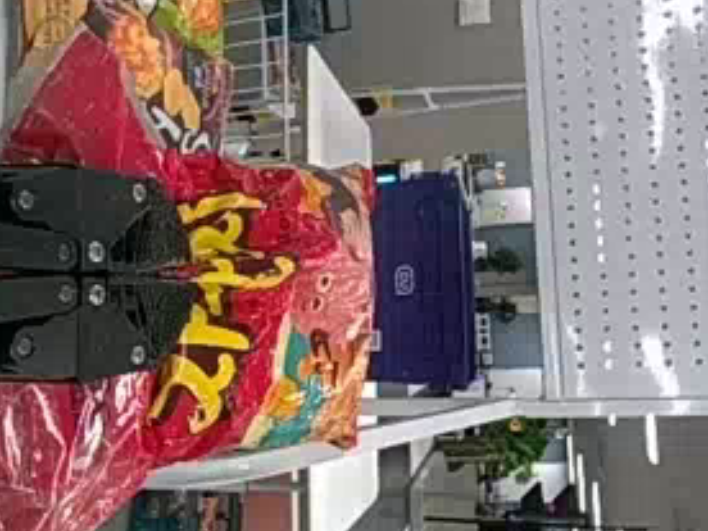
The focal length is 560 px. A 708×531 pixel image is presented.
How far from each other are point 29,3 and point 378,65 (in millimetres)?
2149

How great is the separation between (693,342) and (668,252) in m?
0.081

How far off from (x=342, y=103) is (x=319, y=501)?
42.10 inches

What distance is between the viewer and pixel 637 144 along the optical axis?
1.630 ft

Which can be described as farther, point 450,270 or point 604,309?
point 450,270

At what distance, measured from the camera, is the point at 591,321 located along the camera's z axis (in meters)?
0.491

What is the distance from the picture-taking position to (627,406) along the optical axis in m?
0.477

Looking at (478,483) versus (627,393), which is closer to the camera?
(627,393)

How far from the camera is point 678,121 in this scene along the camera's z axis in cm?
49.2

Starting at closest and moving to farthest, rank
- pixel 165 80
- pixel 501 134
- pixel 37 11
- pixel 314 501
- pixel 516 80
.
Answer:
pixel 37 11 → pixel 165 80 → pixel 314 501 → pixel 516 80 → pixel 501 134

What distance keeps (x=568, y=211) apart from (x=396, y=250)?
900mm

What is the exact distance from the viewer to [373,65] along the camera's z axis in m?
2.377

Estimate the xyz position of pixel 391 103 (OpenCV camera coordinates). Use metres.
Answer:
(0.155, -0.665, 2.289)

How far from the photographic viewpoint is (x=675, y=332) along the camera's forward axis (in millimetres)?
472

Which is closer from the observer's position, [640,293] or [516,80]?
[640,293]

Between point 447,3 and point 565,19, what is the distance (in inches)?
78.02

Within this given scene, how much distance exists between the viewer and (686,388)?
46.5 cm

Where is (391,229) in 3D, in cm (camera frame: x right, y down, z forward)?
(9.6, -9.1, 141.5)

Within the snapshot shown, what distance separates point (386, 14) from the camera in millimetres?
2385

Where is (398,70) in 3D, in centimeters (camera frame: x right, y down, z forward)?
(19.0, -82.0, 233.6)

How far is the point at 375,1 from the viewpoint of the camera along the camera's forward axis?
7.899ft

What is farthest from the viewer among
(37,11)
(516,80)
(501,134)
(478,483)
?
(478,483)

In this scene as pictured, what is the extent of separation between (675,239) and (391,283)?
933 millimetres
